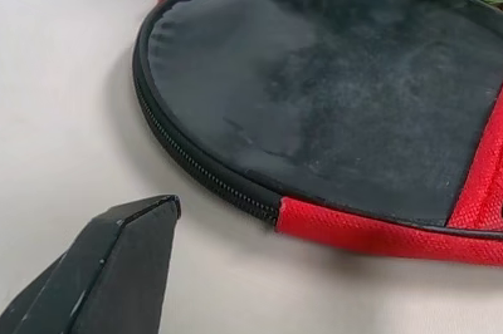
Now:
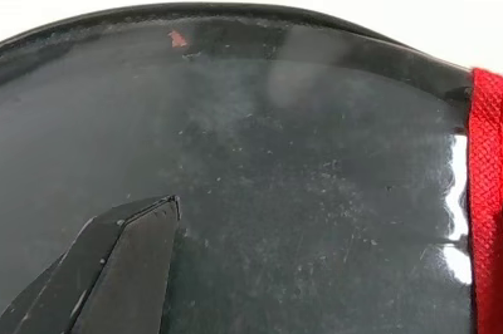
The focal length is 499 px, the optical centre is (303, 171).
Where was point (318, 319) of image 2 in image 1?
[404, 100]
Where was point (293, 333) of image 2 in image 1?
[390, 101]
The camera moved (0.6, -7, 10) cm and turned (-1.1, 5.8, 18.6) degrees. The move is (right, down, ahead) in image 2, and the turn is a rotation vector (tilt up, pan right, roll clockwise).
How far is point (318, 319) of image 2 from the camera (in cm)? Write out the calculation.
In image 1: (404, 100)
Lens distortion: small
Without the rotation = (404, 100) rotated by (1.1, -5.8, -18.6) degrees = (324, 71)
Parallax in y = 71 - 319 = -248 px
Pixels from centre = 71 - 171 = -100 px
Depth = (focal length * move down - pixels from centre * move ahead) / parallax = (499 * (-7) - (-100) * 10) / (-248) = (-3493 - (-1000)) / (-248) = -2493 / (-248) = 10.1 cm
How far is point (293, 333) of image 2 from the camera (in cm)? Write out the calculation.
In image 1: (390, 101)
Lens distortion: small
Without the rotation = (390, 101) rotated by (1.1, -5.8, -18.6) degrees = (312, 76)
Parallax in y = 76 - 333 = -257 px
Pixels from centre = 76 - 171 = -95 px
Depth = (focal length * move down - pixels from centre * move ahead) / parallax = (499 * (-7) - (-95) * 10) / (-257) = (-3493 - (-950)) / (-257) = -2543 / (-257) = 9.9 cm
